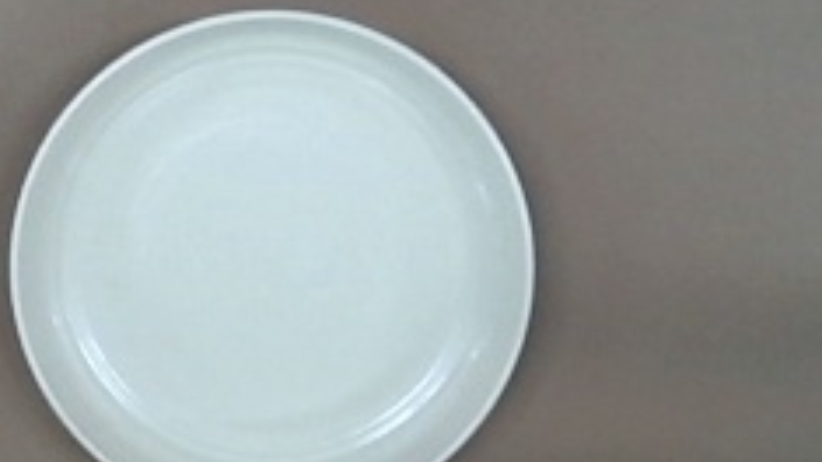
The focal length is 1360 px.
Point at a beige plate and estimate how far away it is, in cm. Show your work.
Location: (274, 267)
Endpoints: (8, 267), (533, 267)
Span in pixels = 533 - 8 = 525 px
Real span ≈ 20.0 cm
Distance from the camera = focal length * real span / span in pixels = 1360 * 20.0 / 525 = 51.8 cm
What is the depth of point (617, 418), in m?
0.548
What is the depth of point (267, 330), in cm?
53.6
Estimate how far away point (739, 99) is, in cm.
52.9
